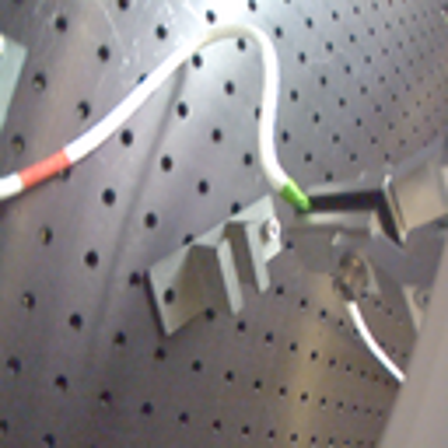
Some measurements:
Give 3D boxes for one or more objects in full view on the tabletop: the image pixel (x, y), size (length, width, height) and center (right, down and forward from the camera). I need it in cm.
gray metal bracket: [211, 271]; [8.8, 3.1, 2.9]; [0.4, 1.7, 20.3] cm

